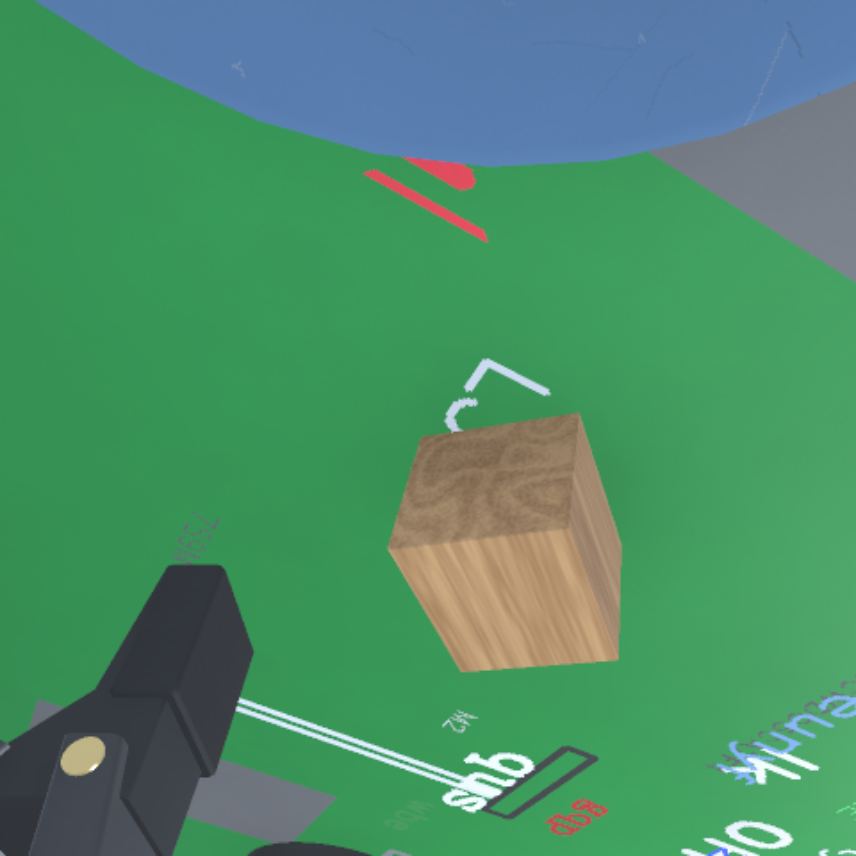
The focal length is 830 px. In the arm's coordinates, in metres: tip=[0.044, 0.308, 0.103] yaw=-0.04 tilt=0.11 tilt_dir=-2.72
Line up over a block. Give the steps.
Block: at (512, 546)
Spot straight below the gripper: (614, 326)
Gap right in the image: about -0.019 m
Gap up in the image: about -0.033 m
Image right, in the arm's axes = (cos(yaw), sin(yaw)) = (cos(-0.04), sin(-0.04)) = (0.999, -0.040)
Image up, in the arm's axes = (-sin(yaw), cos(yaw)) = (0.040, 0.999)
Move = gap right * image right + gap up * image up = -0.019 * (0.999, -0.040) + (-0.033) * (0.040, 0.999) = (-0.020, -0.032) m
Goal = tip + move = (0.044, 0.308) + (-0.020, -0.032) = (0.024, 0.276) m
Distance to move = sqrt((-0.020)^2 + (-0.032)^2) = 0.038 m
Lined up already (within 0.02 m)? 0.038 >= 0.02, so no
